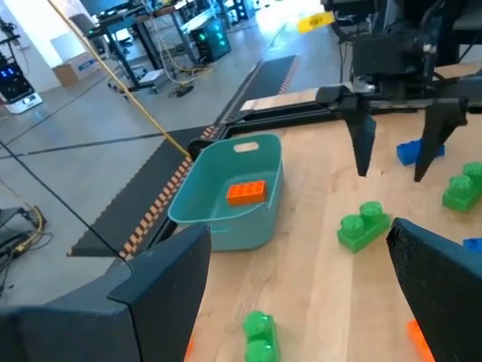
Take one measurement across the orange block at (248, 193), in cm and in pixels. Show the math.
Real size ≈ 7.1 cm
Opposite edges: (226, 197), (267, 190)
Size in pixels = √((267 - 226)² + (197 - 190)²) = 42 px
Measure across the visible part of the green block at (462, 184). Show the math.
Real size ≈ 4.4 cm
Opposite edges: (454, 177), (479, 199)
Size in pixels = √((479 - 454)² + (199 - 177)²) = 33 px
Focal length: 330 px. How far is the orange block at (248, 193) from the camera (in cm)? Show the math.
Distance = focal length · real size / size in pixels = 330 · 7.1 / 42 = 55.8 cm
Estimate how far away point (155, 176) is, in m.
2.57
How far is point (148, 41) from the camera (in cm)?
471.8
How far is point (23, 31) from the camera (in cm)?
514.2
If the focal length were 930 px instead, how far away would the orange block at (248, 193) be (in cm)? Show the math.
Distance = focal length · real size / size in pixels = 930 · 7.1 / 42 = 157.2 cm
